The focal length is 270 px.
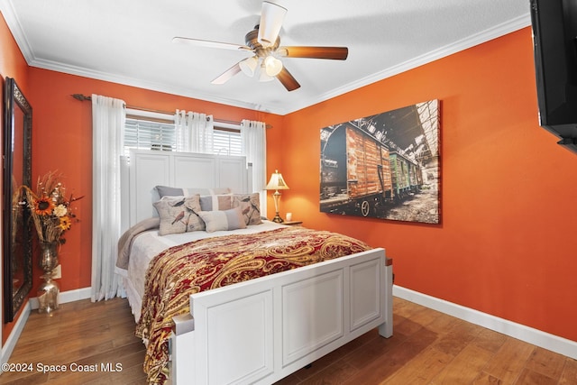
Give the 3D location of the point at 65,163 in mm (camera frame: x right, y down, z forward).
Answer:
(-2438, -315, 2965)

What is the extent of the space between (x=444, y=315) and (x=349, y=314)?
4.21ft

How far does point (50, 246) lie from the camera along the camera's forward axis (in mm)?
2705

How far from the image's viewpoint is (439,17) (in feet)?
7.09

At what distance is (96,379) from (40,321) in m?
1.30

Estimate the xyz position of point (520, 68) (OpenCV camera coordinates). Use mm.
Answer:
(1851, -992, 2164)

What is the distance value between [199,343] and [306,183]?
3.18 meters

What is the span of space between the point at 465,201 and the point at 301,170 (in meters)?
2.39

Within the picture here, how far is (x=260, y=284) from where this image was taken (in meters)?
1.54

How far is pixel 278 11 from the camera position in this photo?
1654 mm

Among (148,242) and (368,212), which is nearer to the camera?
(148,242)

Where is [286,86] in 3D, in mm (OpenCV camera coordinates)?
(-22, -1020, 2602)

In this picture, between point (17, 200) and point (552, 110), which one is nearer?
point (552, 110)

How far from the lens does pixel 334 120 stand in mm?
3807

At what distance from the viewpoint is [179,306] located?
1382 millimetres

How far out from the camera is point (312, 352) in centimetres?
175

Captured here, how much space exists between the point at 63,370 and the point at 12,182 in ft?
4.70

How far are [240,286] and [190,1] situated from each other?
2.00 metres

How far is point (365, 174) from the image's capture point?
3.35 m

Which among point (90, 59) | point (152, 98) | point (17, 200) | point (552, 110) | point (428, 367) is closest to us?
point (552, 110)

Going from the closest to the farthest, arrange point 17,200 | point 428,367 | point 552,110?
point 552,110, point 428,367, point 17,200

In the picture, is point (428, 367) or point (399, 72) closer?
point (428, 367)

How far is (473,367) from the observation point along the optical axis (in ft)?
6.11
